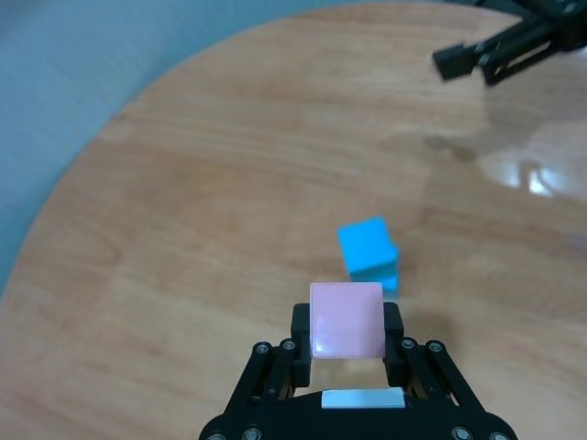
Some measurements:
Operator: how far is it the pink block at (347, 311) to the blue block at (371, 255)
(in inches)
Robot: I'd say 3.2 inches.
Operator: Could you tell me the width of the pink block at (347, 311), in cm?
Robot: Probably around 3.0 centimeters.
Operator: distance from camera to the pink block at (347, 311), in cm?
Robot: I'd estimate 16.4 centimeters.
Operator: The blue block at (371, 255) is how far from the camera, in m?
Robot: It's roughly 0.241 meters from the lens.
